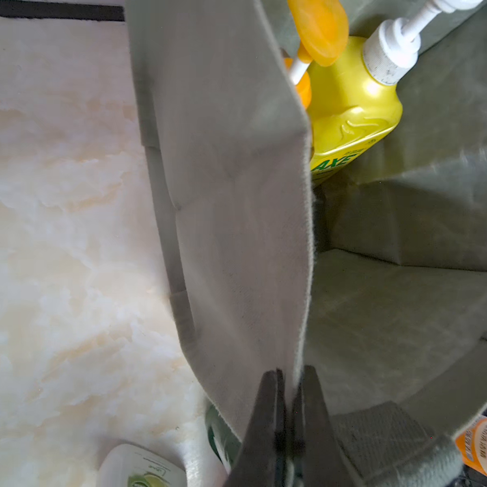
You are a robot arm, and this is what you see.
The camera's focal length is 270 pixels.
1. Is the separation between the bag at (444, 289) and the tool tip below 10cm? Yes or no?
No
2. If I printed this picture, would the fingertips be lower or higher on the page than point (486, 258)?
Lower
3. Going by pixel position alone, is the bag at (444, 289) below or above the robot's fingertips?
Above
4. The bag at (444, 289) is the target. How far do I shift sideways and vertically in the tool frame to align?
13.0cm to the right; 4.9cm down
